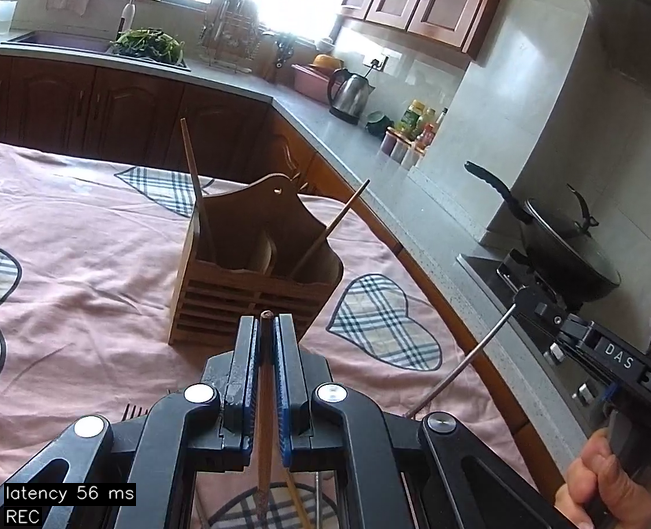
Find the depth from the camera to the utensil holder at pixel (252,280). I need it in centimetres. 31.3
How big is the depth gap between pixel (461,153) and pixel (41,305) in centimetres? 71.2
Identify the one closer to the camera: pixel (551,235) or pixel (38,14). pixel (551,235)
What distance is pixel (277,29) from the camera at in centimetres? 155.7
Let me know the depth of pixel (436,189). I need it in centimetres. 106.5
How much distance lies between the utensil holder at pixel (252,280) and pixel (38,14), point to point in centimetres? 182.9
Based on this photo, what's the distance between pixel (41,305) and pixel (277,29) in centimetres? 179.9
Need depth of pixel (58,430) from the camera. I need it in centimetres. 20.6
